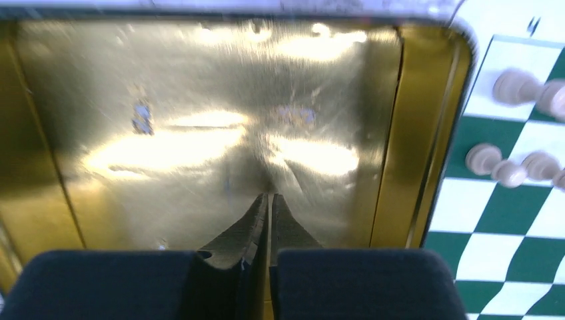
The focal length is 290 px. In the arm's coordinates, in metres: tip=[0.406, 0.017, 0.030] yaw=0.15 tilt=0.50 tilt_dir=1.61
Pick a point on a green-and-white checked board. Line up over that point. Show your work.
Green-and-white checked board: pixel (497, 233)
Going straight down, the gripper lands at: (270, 190)
Offset right in the image ~ 0.145 m
Offset up in the image ~ -0.037 m
Image right, in the arm's axes = (cos(yaw), sin(yaw)) = (cos(0.15), sin(0.15)) = (0.989, 0.149)
Image up, in the arm's axes = (-sin(yaw), cos(yaw)) = (-0.149, 0.989)
Move = offset right * image right + offset up * image up = 0.145 * (0.989, 0.149) + (-0.037) * (-0.149, 0.989) = (0.149, -0.015) m
New position = tip + move = (0.406, 0.017) + (0.149, -0.015) = (0.555, 0.002) m
Distance to move = sqrt(0.149**2 + (-0.015)**2) = 0.150 m
Lined up already (within 0.02 m)? 0.150 >= 0.02, so no
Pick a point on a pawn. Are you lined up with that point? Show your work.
Pawn: pixel (485, 163)
Going straight down, the gripper lands at: (270, 190)
Offset right in the image ~ 0.113 m
Offset up in the image ~ 0.017 m
Image right, in the arm's axes = (cos(yaw), sin(yaw)) = (cos(0.15), sin(0.15)) = (0.989, 0.149)
Image up, in the arm's axes = (-sin(yaw), cos(yaw)) = (-0.149, 0.989)
Move = offset right * image right + offset up * image up = 0.113 * (0.989, 0.149) + 0.017 * (-0.149, 0.989) = (0.109, 0.034) m
New position = tip + move = (0.406, 0.017) + (0.109, 0.034) = (0.515, 0.051) m
Distance to move = sqrt(0.109**2 + 0.034**2) = 0.114 m
Lined up (within 0.02 m)? 0.114 >= 0.02, so no
